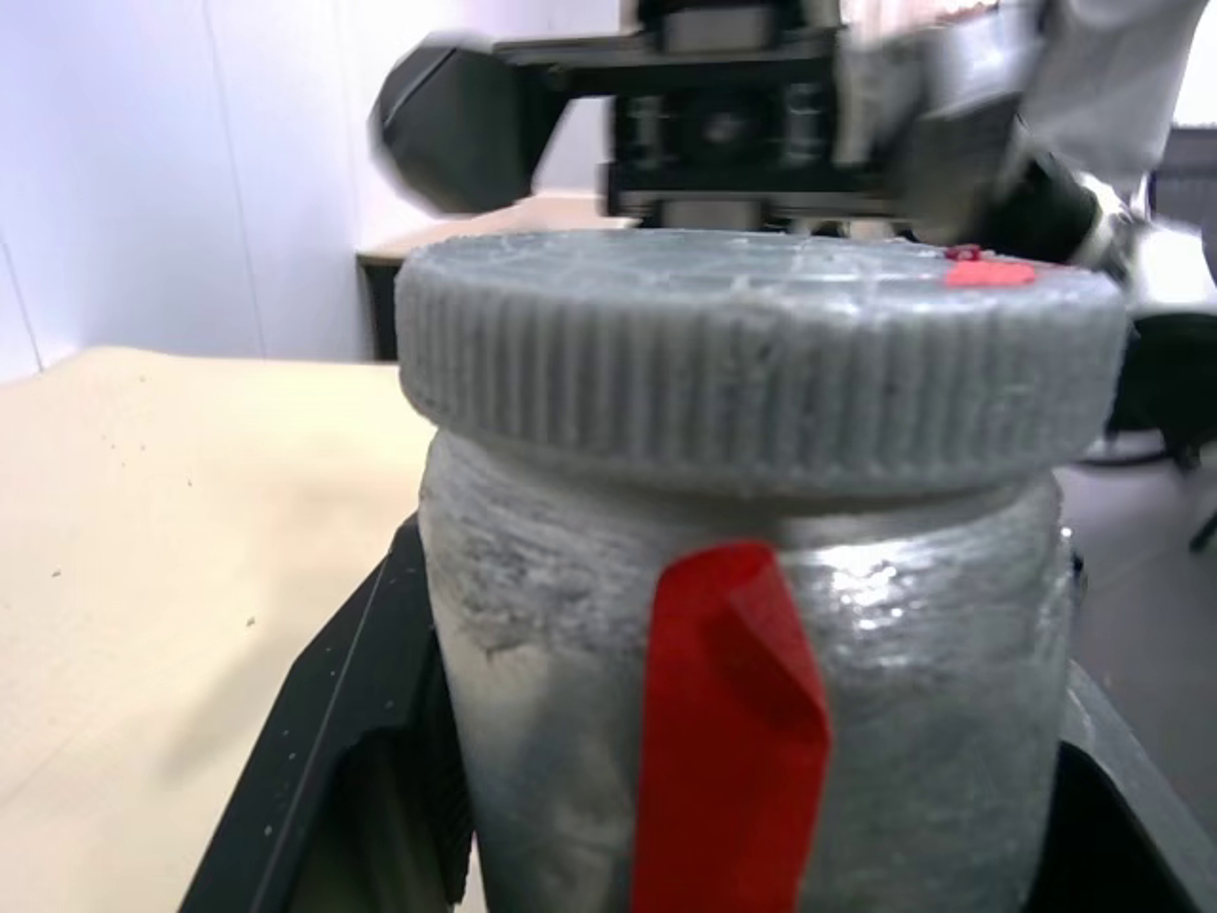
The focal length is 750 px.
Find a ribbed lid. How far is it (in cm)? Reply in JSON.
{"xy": [761, 343], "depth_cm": 5.4}
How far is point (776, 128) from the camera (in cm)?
15.3
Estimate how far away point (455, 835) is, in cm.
6.6
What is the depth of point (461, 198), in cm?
14.2
